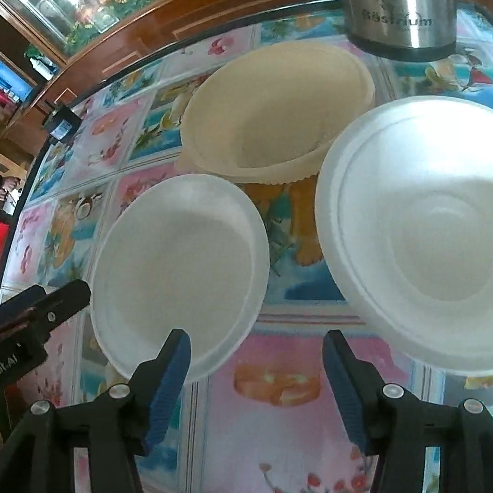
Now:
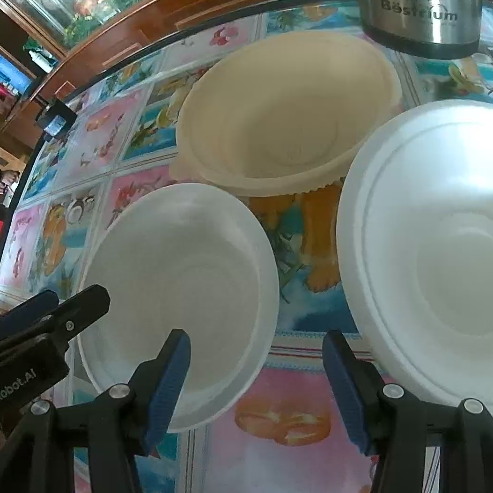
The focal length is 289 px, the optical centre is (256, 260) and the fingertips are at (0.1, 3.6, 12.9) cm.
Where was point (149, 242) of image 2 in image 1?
[155, 228]
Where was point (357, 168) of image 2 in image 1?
[331, 159]
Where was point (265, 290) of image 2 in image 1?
[257, 267]
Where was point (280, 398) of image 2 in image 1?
[274, 361]
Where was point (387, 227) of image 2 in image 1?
[361, 206]
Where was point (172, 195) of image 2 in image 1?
[175, 186]
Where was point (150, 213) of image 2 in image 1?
[155, 203]
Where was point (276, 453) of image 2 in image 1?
[272, 416]
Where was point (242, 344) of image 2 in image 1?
[239, 313]
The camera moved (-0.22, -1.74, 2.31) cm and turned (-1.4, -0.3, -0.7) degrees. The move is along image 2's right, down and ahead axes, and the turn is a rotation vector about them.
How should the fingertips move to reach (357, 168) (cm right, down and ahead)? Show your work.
Match in image 1: (331, 159)
Lens distortion: large, but it has little effect on this depth
Without the rotation = (331, 159) rotated by (1.4, 0.3, 0.7) degrees = (335, 152)
Shift in x = 335 − 357 = -22 px
Pixels from centre = 335 − 256 = 79 px
Depth = (focal length × move right − pixels from centre × move ahead) / shift = (289 × (-0.22) − 79 × 2.31) / (-22) = (-63.58 − 182.49) / (-22) = -246.07 / (-22) = 11.2 cm
Right of the camera ≈ 4.3 cm
Down from the camera ≈ -3.9 cm
Offset = (right, down, depth) − fingertips = (4.3, -3.9, 11.2) − (0.1, 3.6, 12.9) = (4.2, -7.5, -1.7) cm
Between the fingers? no
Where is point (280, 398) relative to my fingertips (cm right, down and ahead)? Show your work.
Match in image 1: (274, 361)
Lens distortion: too large to triangulate
Estimated depth ≈ 14.2 cm
Right of the camera ≈ 1.3 cm
Down from the camera ≈ 7.4 cm
Offset = (right, down, depth) − fingertips = (1.3, 7.4, 14.2) − (0.1, 3.6, 12.9) = (1.2, 3.8, 1.3) cm
Between the fingers? no
